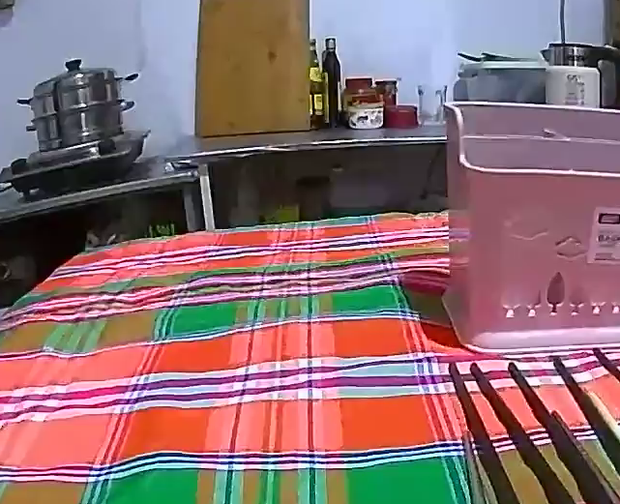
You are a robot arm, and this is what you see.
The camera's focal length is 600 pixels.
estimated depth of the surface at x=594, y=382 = 11 inches
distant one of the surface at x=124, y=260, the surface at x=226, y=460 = the surface at x=124, y=260
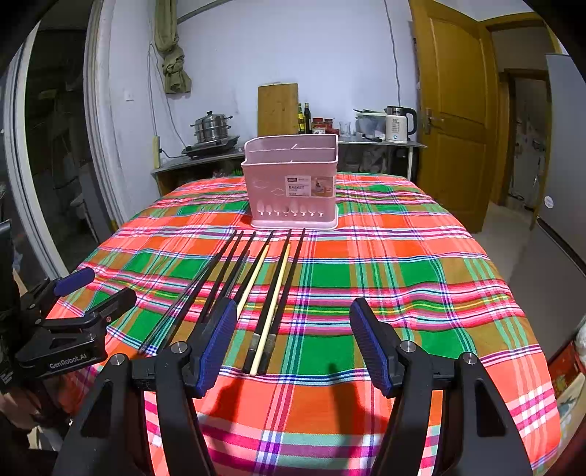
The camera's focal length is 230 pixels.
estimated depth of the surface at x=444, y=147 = 47 inches
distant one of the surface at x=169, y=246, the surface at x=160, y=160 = the surface at x=160, y=160
